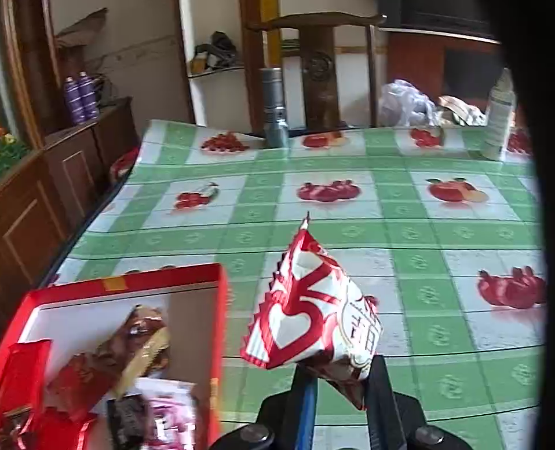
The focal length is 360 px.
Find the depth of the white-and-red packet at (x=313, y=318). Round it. 9cm.
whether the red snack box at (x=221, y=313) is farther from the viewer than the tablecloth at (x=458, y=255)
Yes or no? No.
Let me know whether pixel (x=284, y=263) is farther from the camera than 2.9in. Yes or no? Yes.
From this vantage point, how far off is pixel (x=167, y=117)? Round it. 166cm.
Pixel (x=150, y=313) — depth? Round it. 27cm.
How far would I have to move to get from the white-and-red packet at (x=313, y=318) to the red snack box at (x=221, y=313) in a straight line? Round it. 21cm.
